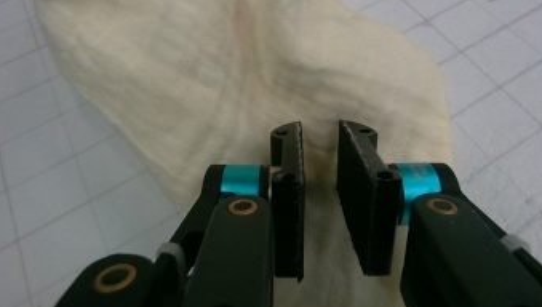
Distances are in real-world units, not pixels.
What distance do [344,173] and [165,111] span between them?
59mm

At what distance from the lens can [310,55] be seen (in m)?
0.106

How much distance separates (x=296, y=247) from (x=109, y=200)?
71 millimetres

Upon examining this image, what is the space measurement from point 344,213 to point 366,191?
1.8 centimetres

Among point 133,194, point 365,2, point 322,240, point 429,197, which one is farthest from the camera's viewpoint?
point 365,2

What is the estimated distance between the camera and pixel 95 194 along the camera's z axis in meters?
0.117

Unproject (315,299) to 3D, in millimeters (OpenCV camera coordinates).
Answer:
(11, 36, 86)

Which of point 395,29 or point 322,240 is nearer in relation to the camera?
point 322,240

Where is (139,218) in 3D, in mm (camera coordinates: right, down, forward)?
(-41, 20, 112)

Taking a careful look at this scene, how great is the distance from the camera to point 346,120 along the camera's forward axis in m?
0.095

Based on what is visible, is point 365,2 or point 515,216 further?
point 365,2

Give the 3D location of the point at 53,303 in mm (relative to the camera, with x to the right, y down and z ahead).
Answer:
(-62, 43, 104)

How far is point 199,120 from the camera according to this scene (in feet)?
0.353

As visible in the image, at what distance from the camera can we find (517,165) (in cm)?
10.7

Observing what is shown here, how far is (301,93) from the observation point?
0.106 metres

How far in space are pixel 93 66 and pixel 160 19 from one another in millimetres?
29

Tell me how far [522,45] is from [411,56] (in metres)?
0.050

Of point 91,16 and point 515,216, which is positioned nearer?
point 515,216

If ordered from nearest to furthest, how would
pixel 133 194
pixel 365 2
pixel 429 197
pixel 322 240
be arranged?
1. pixel 429 197
2. pixel 322 240
3. pixel 133 194
4. pixel 365 2

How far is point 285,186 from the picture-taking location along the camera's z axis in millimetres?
72

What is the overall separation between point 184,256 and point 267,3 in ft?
0.315

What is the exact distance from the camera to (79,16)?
0.442 ft

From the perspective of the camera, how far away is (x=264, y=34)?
0.119 m
